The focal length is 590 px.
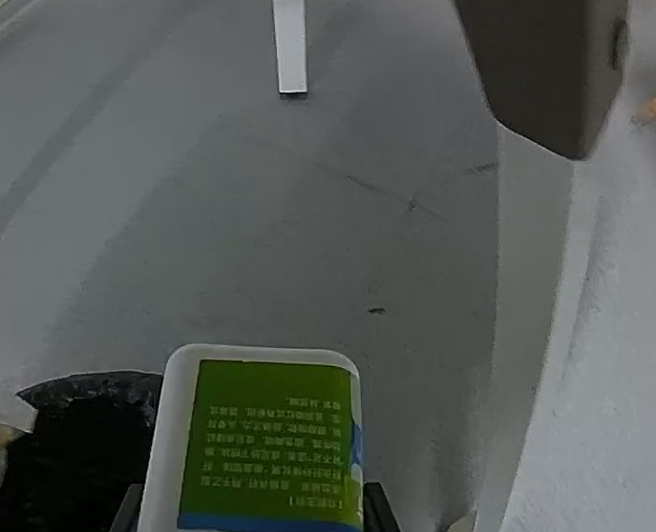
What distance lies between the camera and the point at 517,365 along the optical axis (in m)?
0.197

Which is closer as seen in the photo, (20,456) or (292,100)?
(20,456)

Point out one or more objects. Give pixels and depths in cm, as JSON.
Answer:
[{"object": "green label", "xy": [261, 453], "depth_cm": 9.5}]

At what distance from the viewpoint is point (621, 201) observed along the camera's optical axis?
2.587ft

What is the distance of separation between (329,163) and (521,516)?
19.86 inches

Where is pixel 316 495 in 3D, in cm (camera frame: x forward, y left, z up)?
(9.1, 0.1, -3.7)

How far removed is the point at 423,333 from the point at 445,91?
1.418 ft

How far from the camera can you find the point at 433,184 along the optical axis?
780 millimetres

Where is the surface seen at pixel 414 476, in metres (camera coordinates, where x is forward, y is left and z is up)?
(0.567, -0.092, -0.210)

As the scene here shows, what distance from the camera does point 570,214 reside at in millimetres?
136

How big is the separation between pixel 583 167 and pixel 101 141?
816 mm

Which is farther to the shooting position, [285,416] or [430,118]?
[430,118]

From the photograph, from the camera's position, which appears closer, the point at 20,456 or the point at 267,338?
the point at 20,456

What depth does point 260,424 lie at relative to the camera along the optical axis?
0.325 ft

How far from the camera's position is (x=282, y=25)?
75.9cm

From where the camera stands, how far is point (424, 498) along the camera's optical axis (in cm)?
55.5

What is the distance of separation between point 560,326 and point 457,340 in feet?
1.597

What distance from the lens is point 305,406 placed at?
0.336ft
